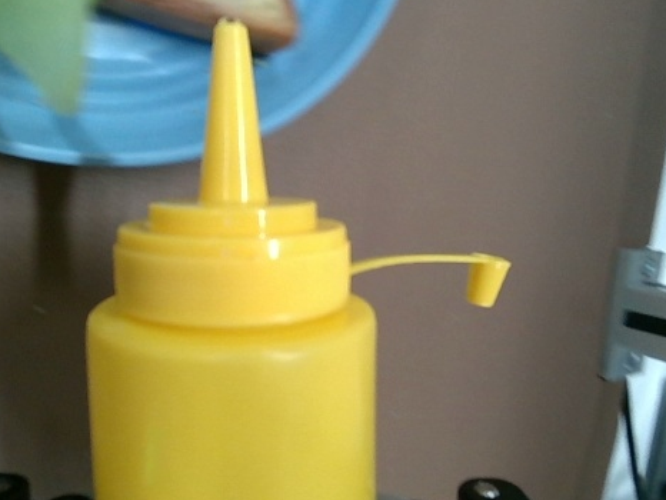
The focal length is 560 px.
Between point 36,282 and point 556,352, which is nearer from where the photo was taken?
point 36,282

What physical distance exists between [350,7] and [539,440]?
0.27 meters

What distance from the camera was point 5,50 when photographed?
0.341ft

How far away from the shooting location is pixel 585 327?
0.34 meters

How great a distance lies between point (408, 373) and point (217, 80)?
0.19 meters

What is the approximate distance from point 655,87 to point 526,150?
12.8 centimetres

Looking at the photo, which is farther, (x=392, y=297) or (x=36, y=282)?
(x=392, y=297)

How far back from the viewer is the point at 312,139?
7.88 inches

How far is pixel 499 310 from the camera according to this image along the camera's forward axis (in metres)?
0.28

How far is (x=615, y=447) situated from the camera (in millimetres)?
390

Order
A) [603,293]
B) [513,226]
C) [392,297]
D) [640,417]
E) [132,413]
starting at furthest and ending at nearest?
[640,417], [603,293], [513,226], [392,297], [132,413]

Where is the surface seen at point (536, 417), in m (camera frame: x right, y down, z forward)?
(0.115, 0.096, 0.322)

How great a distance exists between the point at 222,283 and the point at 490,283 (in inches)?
4.89

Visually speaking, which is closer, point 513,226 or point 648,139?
point 513,226

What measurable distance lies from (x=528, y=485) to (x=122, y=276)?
0.31m

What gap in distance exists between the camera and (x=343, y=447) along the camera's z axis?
88 millimetres

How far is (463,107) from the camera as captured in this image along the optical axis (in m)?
0.25

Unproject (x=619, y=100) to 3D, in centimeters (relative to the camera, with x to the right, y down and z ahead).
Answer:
(15.9, -8.3, 32.3)

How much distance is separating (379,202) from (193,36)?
10.1 cm

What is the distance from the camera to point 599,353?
13.93 inches

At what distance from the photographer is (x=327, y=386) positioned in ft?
0.28

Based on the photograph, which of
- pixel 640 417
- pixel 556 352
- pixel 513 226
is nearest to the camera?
pixel 513 226

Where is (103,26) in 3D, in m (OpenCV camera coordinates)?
(-0.060, -0.059, 0.141)
